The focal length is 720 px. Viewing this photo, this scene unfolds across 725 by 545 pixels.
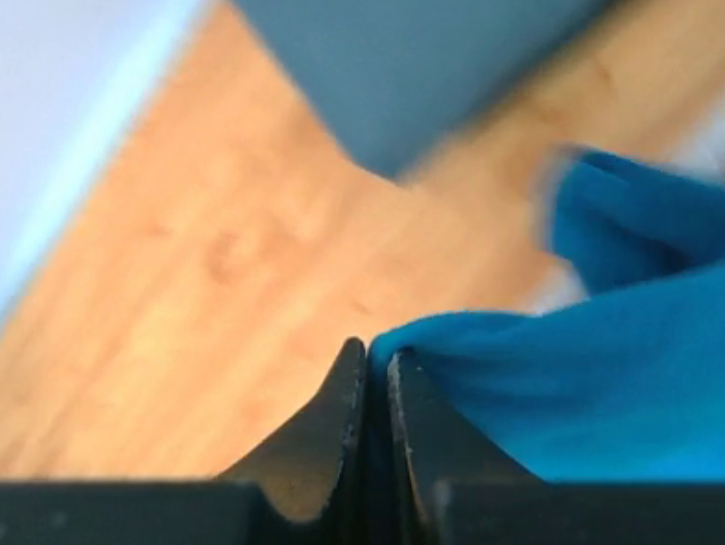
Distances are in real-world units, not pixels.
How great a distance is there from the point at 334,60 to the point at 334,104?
2.3 cm

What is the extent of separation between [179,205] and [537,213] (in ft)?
0.928

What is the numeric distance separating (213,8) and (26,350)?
0.345 m

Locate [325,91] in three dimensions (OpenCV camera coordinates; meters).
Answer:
(-0.019, -0.092, 0.364)

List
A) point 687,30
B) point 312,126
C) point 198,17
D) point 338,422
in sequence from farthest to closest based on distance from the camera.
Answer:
point 198,17 > point 312,126 > point 687,30 > point 338,422

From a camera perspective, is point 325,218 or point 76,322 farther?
point 76,322

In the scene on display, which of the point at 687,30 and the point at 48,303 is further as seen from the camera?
the point at 48,303

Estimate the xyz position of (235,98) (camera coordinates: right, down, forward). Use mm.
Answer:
(-92, -126, 521)

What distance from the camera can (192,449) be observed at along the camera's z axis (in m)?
0.529

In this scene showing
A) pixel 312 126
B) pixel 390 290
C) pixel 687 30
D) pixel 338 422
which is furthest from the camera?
pixel 312 126

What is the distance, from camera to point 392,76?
34.5 cm

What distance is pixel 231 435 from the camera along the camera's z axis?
1.669 feet

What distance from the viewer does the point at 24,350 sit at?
650mm

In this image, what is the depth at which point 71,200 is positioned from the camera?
24.49 inches

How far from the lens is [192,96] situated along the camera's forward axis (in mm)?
545

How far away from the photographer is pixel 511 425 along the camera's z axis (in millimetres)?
146

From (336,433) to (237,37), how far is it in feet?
1.567

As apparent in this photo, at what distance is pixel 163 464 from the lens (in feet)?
1.789

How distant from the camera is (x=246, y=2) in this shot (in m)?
0.395

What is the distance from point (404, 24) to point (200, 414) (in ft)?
1.054

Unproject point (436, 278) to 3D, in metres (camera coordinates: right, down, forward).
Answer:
(0.044, 0.003, 0.426)

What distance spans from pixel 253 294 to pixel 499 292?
0.183 metres
